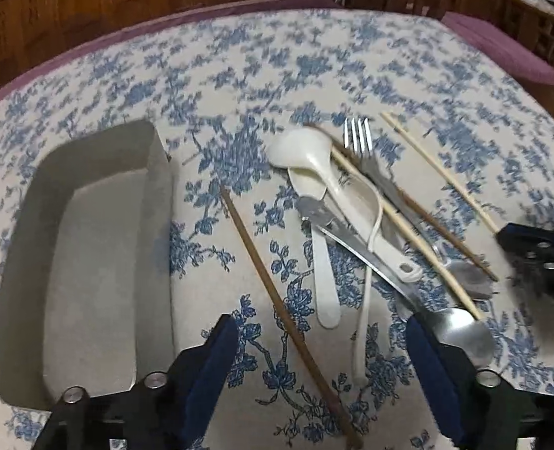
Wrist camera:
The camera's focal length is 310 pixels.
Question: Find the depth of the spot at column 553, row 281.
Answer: I'd say 119 millimeters.

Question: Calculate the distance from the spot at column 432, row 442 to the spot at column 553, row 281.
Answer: It comes to 119 millimeters.

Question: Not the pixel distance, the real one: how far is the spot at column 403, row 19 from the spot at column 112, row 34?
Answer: ~1020 millimeters

